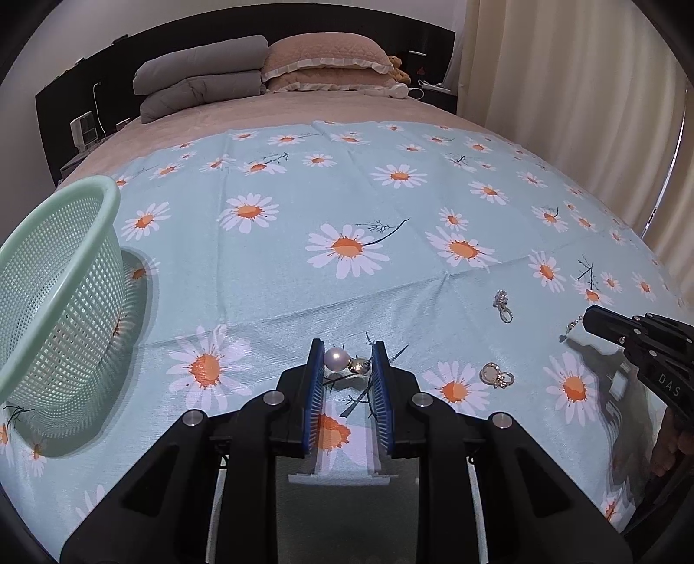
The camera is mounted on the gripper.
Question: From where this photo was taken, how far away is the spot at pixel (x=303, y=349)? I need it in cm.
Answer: 14.6

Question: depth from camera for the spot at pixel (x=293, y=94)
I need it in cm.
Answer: 92.5

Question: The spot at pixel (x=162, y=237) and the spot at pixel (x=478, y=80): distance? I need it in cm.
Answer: 179.1

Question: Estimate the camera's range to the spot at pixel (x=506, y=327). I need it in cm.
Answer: 16.7

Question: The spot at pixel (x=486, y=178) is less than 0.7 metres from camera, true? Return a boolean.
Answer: true

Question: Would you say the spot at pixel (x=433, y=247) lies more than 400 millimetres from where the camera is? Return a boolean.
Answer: false

